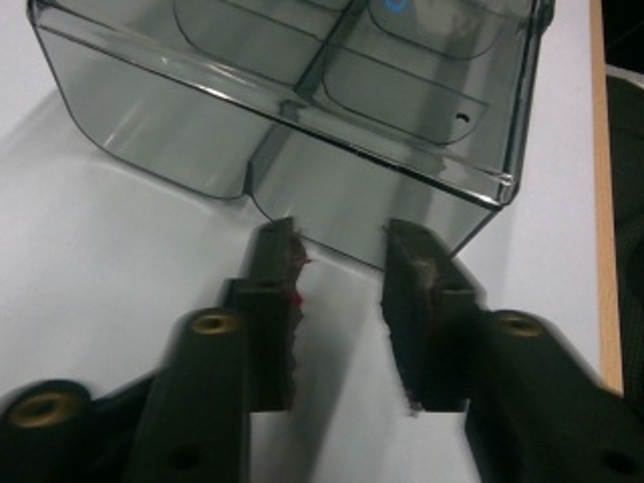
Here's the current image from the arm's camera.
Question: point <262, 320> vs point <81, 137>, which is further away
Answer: Point <81, 137>.

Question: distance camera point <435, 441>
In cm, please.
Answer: 11.5 cm.

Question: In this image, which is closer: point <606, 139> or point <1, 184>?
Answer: Point <1, 184>.

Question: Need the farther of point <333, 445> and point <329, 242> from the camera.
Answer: Point <329, 242>.

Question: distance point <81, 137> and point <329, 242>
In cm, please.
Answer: 9.0 cm.

